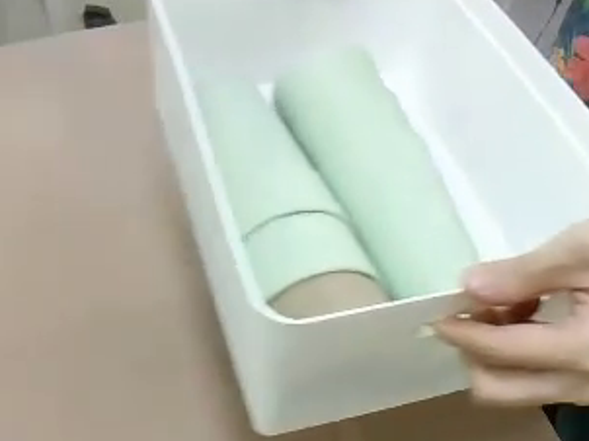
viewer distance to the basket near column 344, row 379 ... 37.8 cm
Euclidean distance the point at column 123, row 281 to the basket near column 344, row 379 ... 32.7 cm
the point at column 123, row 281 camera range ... 64.3 cm
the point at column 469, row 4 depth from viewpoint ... 54.3 cm
